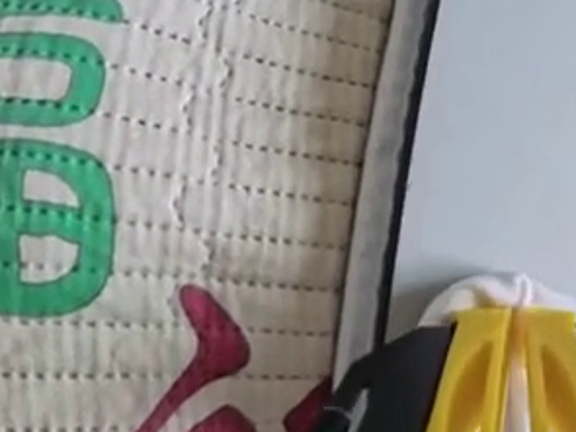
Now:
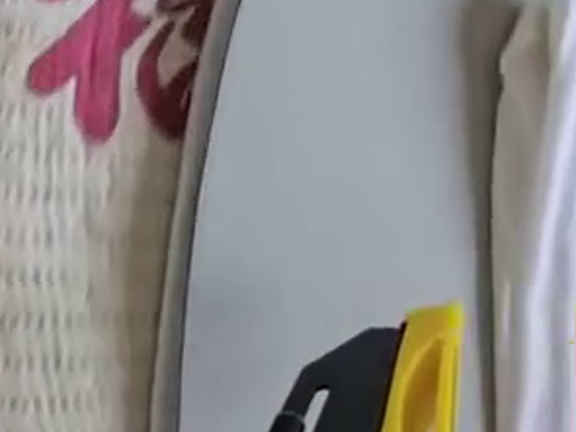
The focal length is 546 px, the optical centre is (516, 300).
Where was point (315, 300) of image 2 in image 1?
out of view
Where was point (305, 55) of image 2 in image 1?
out of view
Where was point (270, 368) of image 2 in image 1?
out of view
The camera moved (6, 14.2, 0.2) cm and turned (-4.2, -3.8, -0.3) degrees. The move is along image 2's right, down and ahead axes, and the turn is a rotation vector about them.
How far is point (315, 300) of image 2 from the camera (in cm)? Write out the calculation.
In image 1: out of view, so can't triangulate
Estimated depth ≈ 17.8 cm
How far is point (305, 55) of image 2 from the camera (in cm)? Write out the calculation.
In image 1: out of view, so can't triangulate
Estimated depth ≈ 16.7 cm
